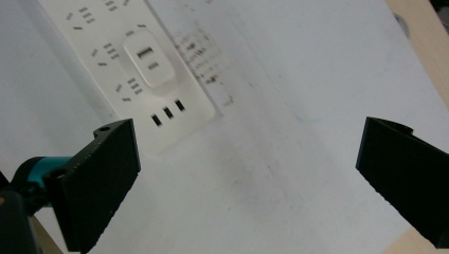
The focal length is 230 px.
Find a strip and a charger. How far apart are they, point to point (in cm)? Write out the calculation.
Strip: pixel (100, 58), depth: about 22.6 cm
Charger: pixel (147, 64), depth: about 23.1 cm
Difference in the image plane: about 4.6 cm
Depth difference = 23.1 - 22.6 = 0.5 cm
Distance = sqrt(difference in the image plane^2 + depth difference^2) = sqrt(4.6^2 + 0.5^2) = 4.6 cm
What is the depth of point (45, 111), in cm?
24.2
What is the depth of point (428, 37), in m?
0.328
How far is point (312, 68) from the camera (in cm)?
29.2
